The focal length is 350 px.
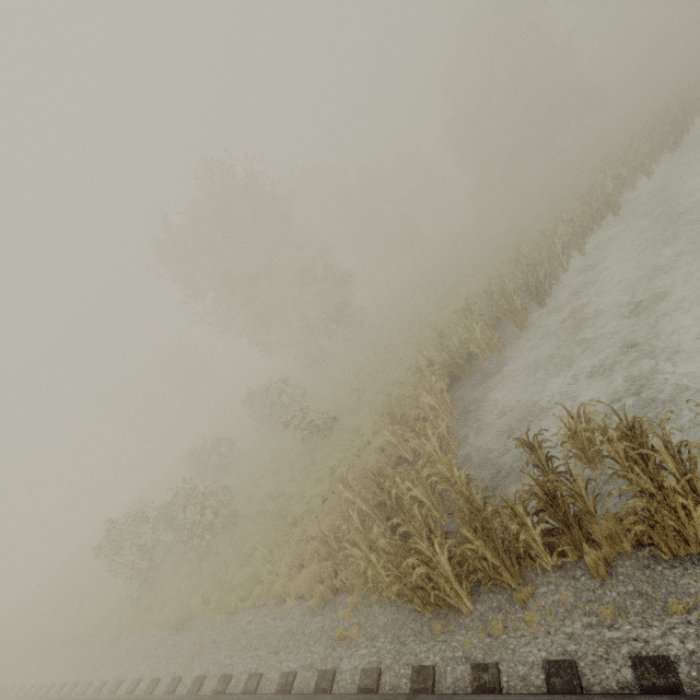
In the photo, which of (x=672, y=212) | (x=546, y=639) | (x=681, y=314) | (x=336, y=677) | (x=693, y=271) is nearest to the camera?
(x=546, y=639)

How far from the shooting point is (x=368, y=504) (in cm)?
938

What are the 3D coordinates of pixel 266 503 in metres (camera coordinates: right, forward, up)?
(-3.57, 14.93, -6.56)

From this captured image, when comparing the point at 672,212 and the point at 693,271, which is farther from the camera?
the point at 672,212

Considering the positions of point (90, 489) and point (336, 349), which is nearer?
point (336, 349)

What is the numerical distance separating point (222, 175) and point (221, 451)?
19266 millimetres

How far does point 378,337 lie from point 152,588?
18.1 meters

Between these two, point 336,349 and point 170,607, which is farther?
point 336,349

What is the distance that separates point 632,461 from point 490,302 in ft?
36.3

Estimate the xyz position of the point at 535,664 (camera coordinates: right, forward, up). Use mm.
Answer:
(2524, 4766, -4282)

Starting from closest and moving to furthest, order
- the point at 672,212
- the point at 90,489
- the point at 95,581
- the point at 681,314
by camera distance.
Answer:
the point at 681,314, the point at 672,212, the point at 95,581, the point at 90,489

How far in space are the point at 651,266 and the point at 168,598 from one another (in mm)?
21793

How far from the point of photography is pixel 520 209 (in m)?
32.0

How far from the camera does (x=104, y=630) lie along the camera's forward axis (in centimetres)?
1452

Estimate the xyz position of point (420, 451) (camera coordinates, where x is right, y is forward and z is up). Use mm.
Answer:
(2022, 10031, -2900)

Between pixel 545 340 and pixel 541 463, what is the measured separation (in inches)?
260

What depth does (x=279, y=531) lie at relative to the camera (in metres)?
12.0

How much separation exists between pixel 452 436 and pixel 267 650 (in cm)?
739
